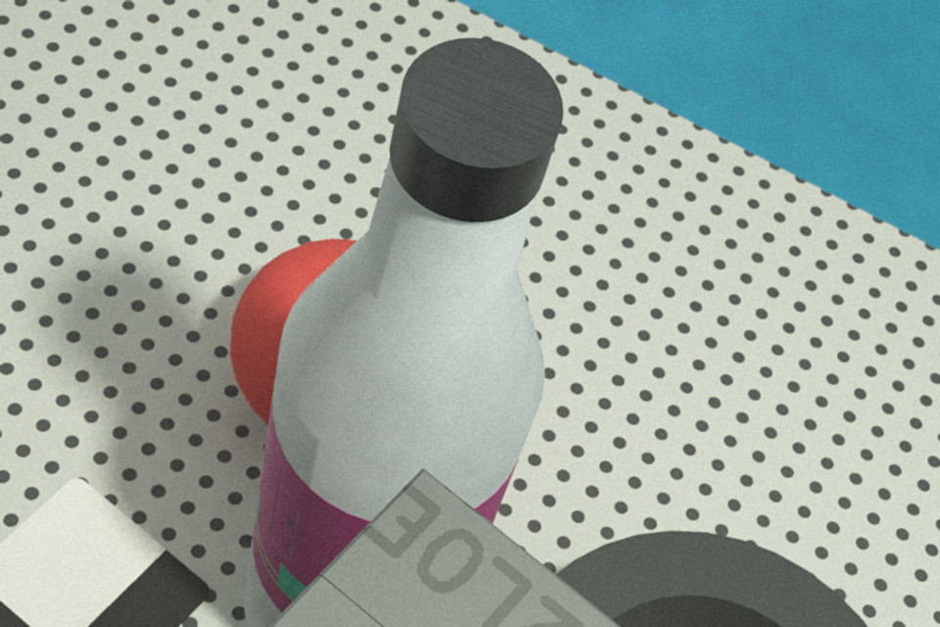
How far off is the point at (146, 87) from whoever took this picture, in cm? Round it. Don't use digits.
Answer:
Sixty-one centimetres
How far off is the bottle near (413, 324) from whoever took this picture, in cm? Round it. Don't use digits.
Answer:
Thirty-seven centimetres
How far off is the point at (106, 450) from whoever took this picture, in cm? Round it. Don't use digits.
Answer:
Fifty-four centimetres
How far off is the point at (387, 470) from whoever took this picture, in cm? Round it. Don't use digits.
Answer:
Thirty-nine centimetres
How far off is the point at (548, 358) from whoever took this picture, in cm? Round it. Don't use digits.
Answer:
Fifty-eight centimetres
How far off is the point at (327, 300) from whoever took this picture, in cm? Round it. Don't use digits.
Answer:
Thirty-eight centimetres
